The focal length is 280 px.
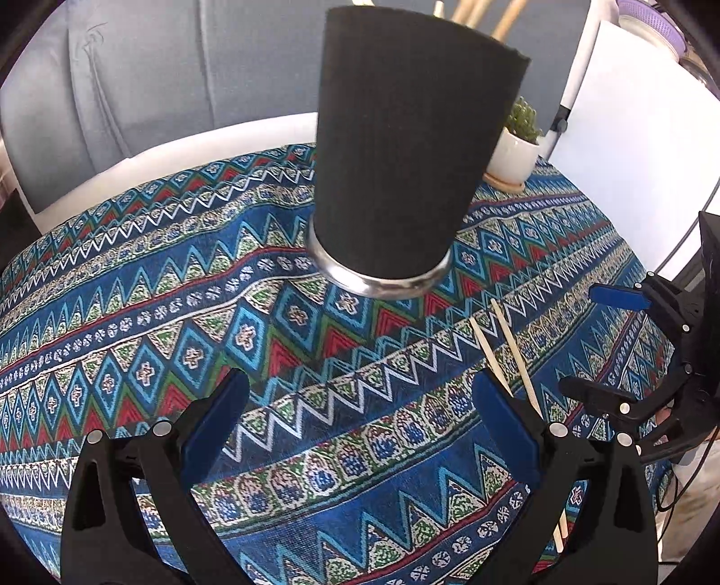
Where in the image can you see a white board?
(630, 135)

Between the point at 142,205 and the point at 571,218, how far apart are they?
55.0 cm

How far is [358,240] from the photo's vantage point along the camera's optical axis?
0.162 m

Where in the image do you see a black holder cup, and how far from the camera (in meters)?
(395, 161), 0.116 meters

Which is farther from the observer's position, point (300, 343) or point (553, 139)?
point (553, 139)

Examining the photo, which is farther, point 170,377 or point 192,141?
point 192,141

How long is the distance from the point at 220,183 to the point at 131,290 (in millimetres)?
141

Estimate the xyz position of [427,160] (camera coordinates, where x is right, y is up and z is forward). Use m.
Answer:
(0.031, 0.060, 0.112)

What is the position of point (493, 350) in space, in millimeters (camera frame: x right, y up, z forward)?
(94, -40, 174)

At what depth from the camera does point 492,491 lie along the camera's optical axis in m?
0.118

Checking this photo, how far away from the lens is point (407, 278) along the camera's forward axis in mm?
187

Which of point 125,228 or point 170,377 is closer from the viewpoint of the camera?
point 170,377

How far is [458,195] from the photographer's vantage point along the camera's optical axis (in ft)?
0.441

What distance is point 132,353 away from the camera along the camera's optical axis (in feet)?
0.449

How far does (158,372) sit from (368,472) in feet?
0.453

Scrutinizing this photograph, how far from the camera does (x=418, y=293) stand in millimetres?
191

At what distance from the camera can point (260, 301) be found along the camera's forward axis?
0.548ft

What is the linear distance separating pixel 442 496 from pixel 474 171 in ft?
0.573

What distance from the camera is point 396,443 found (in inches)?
5.30
